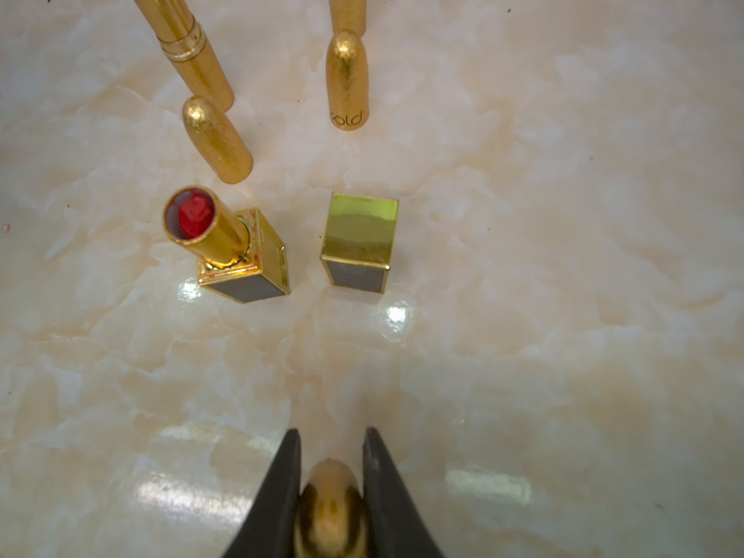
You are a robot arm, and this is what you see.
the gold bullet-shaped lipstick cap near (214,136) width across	18 mm
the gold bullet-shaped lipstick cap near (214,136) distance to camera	129 mm
